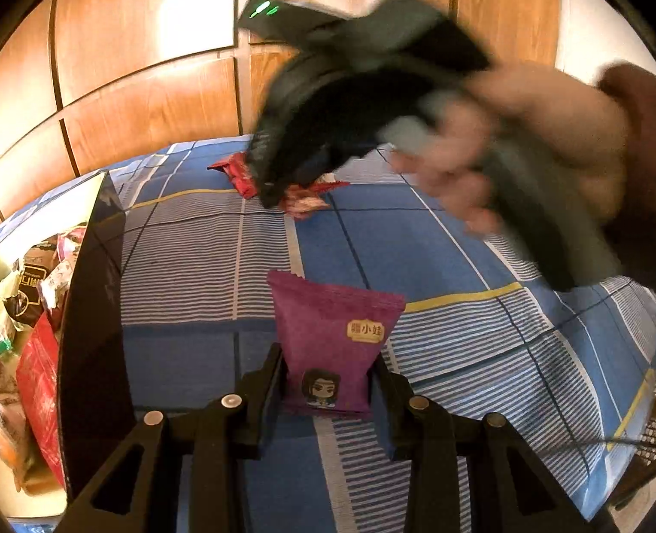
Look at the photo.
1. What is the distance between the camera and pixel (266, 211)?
21.4 centimetres
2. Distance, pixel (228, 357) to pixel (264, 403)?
5.4 centimetres
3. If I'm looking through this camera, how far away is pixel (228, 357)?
11.8 centimetres
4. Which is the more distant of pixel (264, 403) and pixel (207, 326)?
pixel (207, 326)
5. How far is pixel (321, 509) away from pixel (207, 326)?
10.7 centimetres
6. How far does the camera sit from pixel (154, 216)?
20.5 centimetres
